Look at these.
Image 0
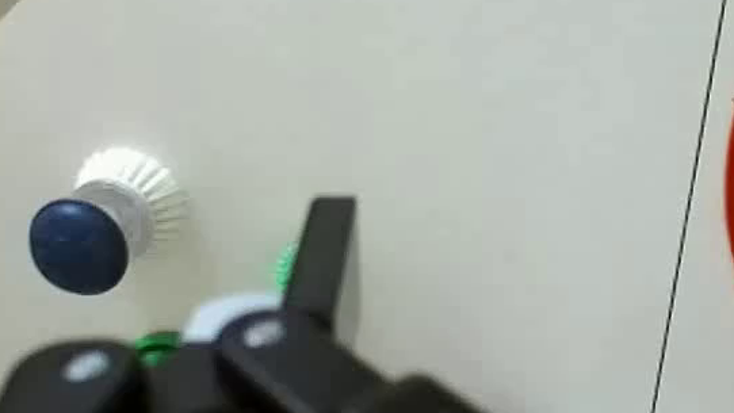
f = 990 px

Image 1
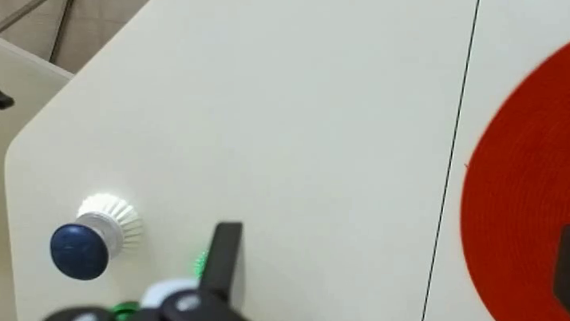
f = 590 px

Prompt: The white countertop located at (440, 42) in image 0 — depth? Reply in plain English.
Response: Maybe 54.7 cm.

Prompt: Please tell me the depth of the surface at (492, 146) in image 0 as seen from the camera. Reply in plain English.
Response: I'd estimate 56.3 cm.

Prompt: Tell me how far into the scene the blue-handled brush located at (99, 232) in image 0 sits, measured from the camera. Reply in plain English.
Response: The depth is 55.7 cm.

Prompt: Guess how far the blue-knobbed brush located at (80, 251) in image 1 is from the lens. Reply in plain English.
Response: The camera is 54.4 cm from the blue-knobbed brush located at (80, 251) in image 1.

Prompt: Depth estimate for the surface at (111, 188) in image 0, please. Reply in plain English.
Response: It's roughly 59.7 cm from the lens.

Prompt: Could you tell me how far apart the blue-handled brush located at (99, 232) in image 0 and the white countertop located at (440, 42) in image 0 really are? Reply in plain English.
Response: I get 21.4 cm.

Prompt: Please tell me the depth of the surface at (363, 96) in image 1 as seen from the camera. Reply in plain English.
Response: The depth is 53.3 cm.

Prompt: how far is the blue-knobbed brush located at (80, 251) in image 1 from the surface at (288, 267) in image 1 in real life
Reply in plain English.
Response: Around 20.2 cm, point to point.

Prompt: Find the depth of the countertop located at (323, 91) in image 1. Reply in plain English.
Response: Estimated at 53.9 cm.

